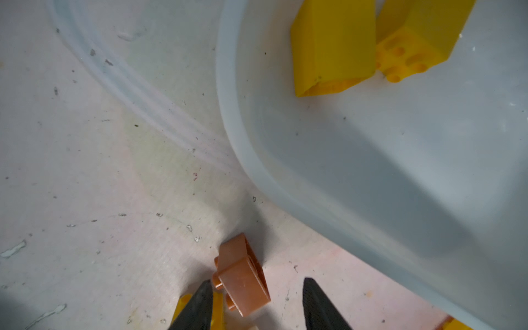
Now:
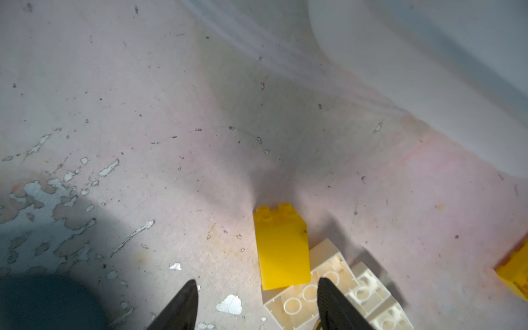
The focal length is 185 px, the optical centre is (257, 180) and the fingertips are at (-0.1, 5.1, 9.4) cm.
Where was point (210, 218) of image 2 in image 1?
[132, 302]
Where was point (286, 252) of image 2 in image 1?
out of view
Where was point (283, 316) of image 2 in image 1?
out of view
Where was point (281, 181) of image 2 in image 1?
[211, 268]
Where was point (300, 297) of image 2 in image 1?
out of view
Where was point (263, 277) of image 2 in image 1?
out of view
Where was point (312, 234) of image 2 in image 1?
[242, 319]
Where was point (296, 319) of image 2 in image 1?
out of view
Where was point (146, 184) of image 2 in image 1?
[59, 267]
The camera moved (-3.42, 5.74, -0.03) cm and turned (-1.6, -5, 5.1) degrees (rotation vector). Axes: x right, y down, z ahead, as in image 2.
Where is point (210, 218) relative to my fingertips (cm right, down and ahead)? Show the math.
Match in image 1: (132, 302)
Lens distortion: small
Without the rotation = (132, 302) rotated by (1.6, 5, -5.1) degrees = (166, 298)
Parallax in y = 298 − 218 = 80 px
Pixels from centre = 298 − 180 = 118 px
Depth = (focal length × move down − pixels from centre × move ahead) ÷ parallax = (185 × 5.74 − 118 × (-0.03)) ÷ 80 = (1061.9 − (-3.54)) ÷ 80 = 1065.44 ÷ 80 = 13.3 cm
Right of the camera ≈ -3.3 cm
Down from the camera ≈ 2.5 cm
From the fingertips = (right, down, depth) − fingertips = (-3.3, 2.5, 13.3) − (-0.1, 5.1, 9.4) = (-3.2, -2.6, 3.9) cm
Between the fingers? no
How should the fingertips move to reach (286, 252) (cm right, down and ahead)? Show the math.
Match in image 1: out of view, so can't triangulate
Depth by eye ≈ 11.5 cm
Right of the camera ≈ 1.8 cm
Down from the camera ≈ 4.2 cm
From the fingertips = (right, down, depth) − fingertips = (1.8, 4.2, 11.5) − (-0.1, 5.1, 9.4) = (1.9, -0.9, 2.1) cm
Between the fingers? no
